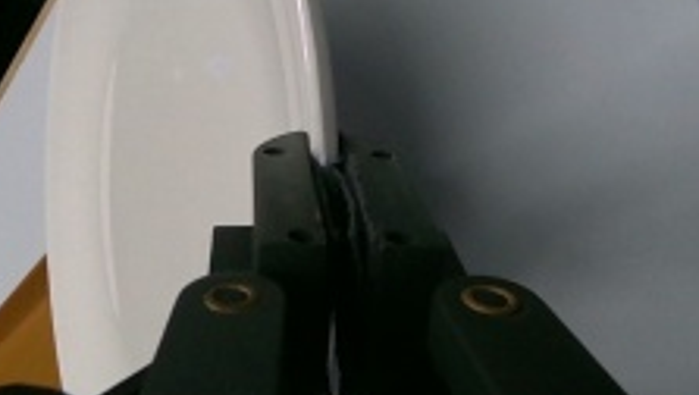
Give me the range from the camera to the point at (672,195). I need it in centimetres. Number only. 11.5
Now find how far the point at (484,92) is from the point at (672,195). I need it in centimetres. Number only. 4.5
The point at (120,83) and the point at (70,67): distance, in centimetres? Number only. 2.3
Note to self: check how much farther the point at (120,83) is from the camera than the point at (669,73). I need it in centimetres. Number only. 11.9
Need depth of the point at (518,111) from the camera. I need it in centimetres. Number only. 14.0
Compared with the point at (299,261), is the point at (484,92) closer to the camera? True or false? False.
